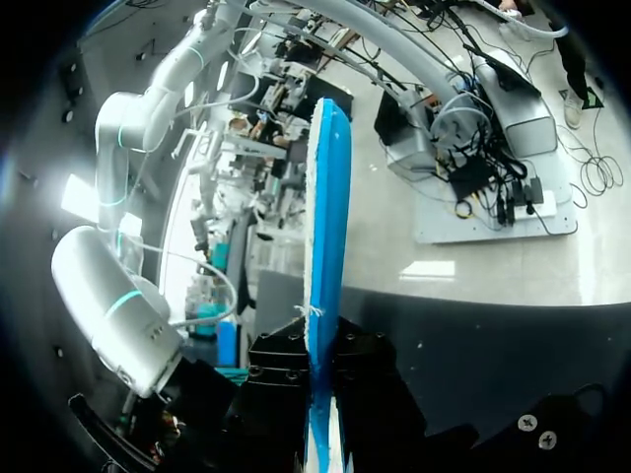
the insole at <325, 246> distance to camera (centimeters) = 7
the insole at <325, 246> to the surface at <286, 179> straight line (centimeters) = 233
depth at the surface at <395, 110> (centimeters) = 78
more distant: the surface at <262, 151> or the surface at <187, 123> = surface at <187, 123>
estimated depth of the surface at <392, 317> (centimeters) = 22
